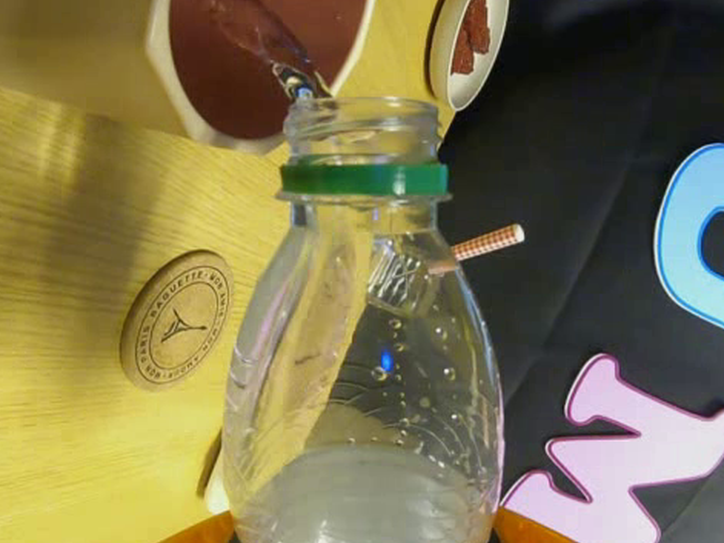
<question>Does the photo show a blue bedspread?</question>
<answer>No.</answer>
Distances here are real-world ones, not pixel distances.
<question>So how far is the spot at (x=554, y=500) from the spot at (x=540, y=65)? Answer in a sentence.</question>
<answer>A straight line from the spot at (x=554, y=500) to the spot at (x=540, y=65) would be 768 mm long.</answer>
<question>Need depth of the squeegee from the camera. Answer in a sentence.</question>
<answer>I don't see the squeegee anywhere in the frame.</answer>
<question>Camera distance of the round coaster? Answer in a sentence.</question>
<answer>Measured from the camera, the round coaster is 284 mm away.</answer>
